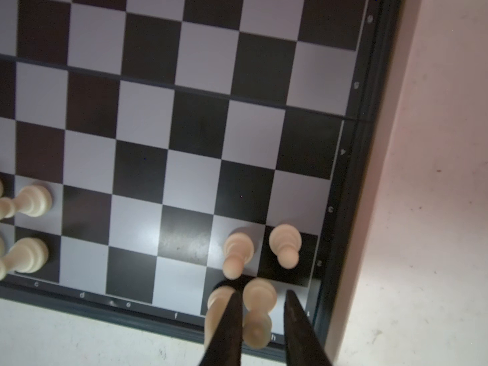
Input: With pixel x increasing to the right, is the board at (169, 98)'s x-coordinate minus the image centre's x negative or positive?
Output: negative
Input: Taking x to grow rightward, would the offset dx = x_object - x_centre for the board at (169, 98) be negative or positive?
Output: negative
